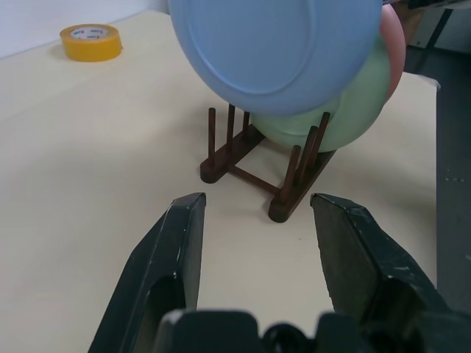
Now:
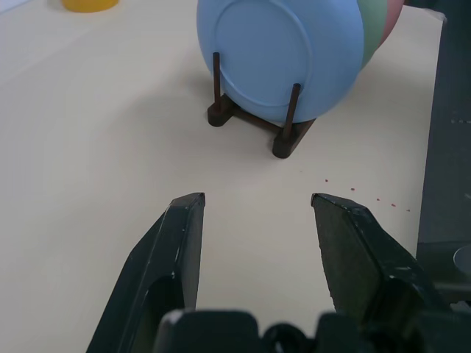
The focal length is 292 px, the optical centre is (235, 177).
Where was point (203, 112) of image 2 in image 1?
[196, 167]
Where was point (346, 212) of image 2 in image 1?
on the gripper
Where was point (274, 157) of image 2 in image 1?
[271, 221]
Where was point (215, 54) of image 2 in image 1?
[211, 109]
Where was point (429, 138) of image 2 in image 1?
[437, 205]
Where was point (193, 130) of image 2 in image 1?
[183, 186]
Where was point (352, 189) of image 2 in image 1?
hidden
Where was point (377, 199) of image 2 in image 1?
hidden
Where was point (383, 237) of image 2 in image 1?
on the gripper
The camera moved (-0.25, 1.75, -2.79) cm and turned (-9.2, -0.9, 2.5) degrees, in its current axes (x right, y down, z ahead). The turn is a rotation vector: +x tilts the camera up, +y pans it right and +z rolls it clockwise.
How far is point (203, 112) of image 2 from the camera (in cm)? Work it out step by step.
Match in image 1: (196, 167)
Lens distortion: small
Corrected for the turn = (196, 167) rotated by (9.2, 0.9, -2.5) degrees = (199, 121)
Parallax in y = 121 - 112 = 9 px, too small to triangulate
Depth ≈ 36.6 cm
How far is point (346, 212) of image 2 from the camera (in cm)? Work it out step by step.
Match in image 1: it moves with the camera, so can't triangulate
Depth ≈ 7.8 cm
